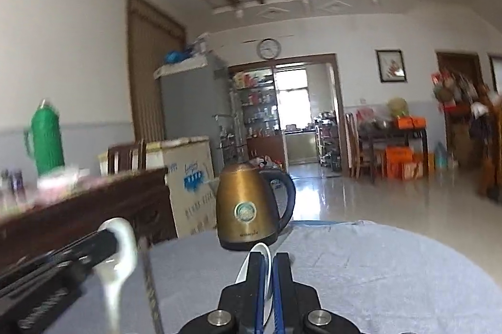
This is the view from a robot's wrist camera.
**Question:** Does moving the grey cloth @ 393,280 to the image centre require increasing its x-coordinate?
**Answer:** no

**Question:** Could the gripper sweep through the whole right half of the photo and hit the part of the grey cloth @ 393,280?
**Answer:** yes

